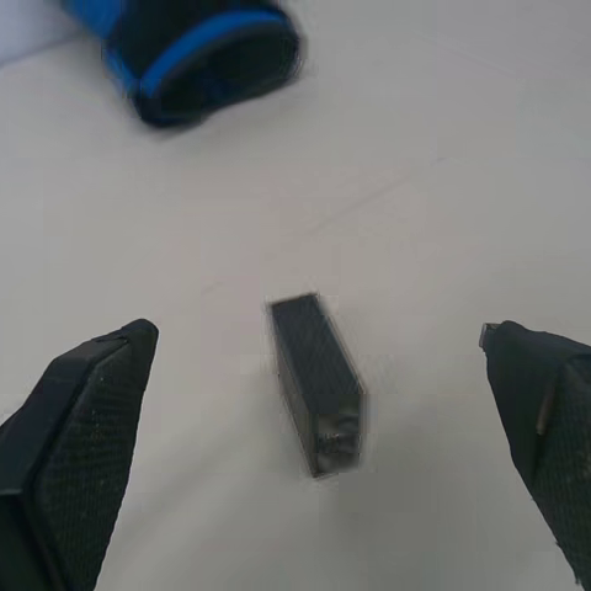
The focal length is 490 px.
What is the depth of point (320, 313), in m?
0.171
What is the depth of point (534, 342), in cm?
8.1
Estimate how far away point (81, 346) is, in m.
0.083
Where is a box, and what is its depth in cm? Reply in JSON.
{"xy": [315, 381], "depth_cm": 15.5}
